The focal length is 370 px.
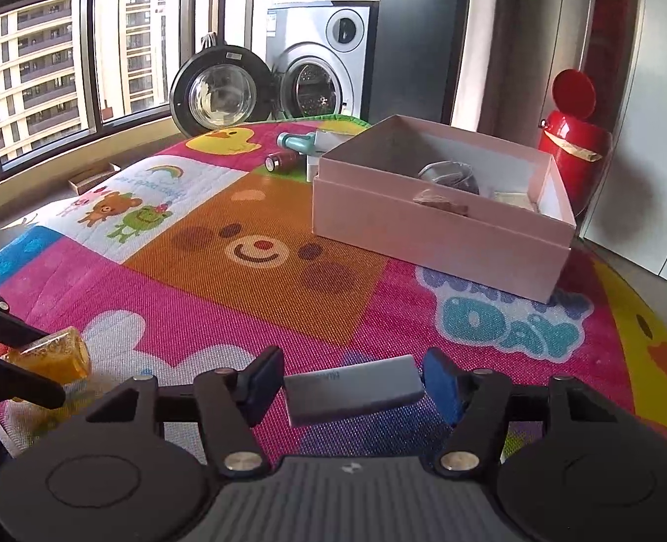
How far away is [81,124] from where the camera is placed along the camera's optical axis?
1.707 m

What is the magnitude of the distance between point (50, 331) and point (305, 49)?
154.8 cm

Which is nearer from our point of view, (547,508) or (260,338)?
(547,508)

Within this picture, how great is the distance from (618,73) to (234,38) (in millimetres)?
1995

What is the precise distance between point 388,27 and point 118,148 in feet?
5.409

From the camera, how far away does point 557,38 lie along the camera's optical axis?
94.7 cm

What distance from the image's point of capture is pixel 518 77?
3.662 ft

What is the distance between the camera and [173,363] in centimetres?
19.3

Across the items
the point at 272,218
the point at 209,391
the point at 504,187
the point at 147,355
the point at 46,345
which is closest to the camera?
the point at 209,391

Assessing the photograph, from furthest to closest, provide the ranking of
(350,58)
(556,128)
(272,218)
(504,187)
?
(350,58)
(556,128)
(504,187)
(272,218)

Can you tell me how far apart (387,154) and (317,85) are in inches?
53.42

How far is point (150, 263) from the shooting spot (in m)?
0.267

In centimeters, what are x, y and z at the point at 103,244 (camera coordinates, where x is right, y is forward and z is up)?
(-20.7, 28.3, 2.3)

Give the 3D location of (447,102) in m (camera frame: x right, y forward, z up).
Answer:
(0.393, 1.150, 0.591)

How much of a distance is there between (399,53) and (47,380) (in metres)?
1.373

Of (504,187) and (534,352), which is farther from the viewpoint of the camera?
(504,187)

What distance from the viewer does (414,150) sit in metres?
0.418

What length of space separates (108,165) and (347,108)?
140.2cm

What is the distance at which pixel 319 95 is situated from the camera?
5.113 feet

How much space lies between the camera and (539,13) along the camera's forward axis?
93.4cm

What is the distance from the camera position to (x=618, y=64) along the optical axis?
108.1cm

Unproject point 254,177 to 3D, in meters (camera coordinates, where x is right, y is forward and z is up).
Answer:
(-0.091, 0.404, 0.106)

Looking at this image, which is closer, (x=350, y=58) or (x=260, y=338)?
(x=260, y=338)
